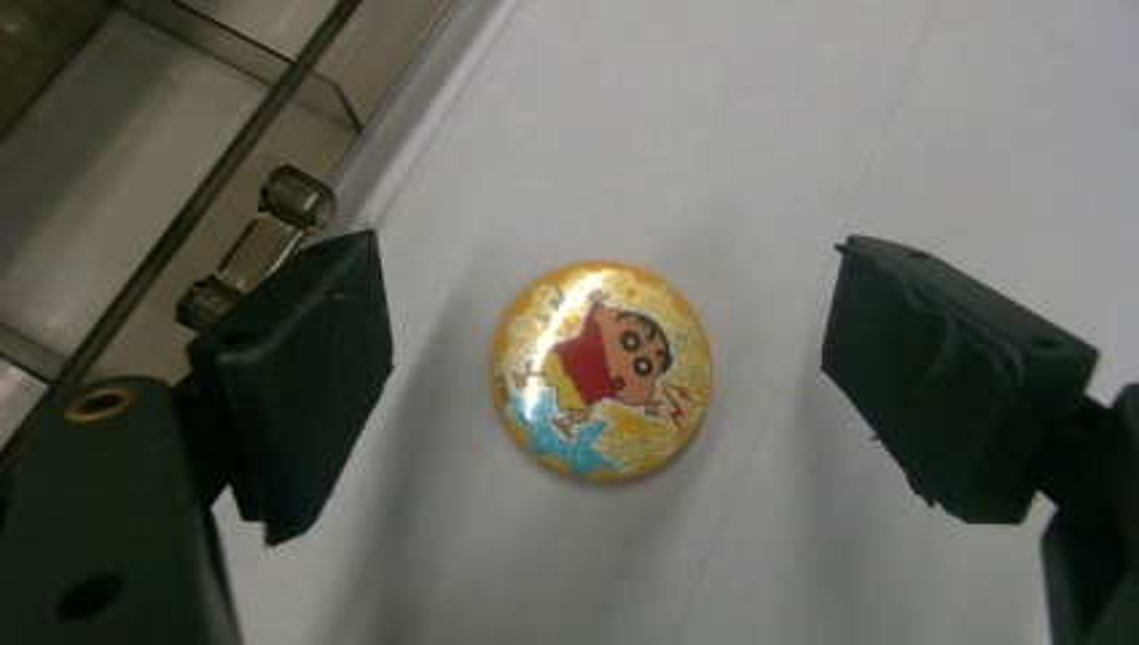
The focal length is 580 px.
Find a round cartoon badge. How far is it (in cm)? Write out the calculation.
Position in the image: (603, 356)
Edge pixels: (492, 370), (710, 370)
Size in pixels = 710 - 492 = 218 px
Actual size ≈ 4.2 cm
Distance = focal length × actual size / size in pixels = 580 × 4.2 / 218 = 11.2 cm
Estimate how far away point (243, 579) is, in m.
0.107
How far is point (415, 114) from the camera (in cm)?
12.9
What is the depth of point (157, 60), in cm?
13.1
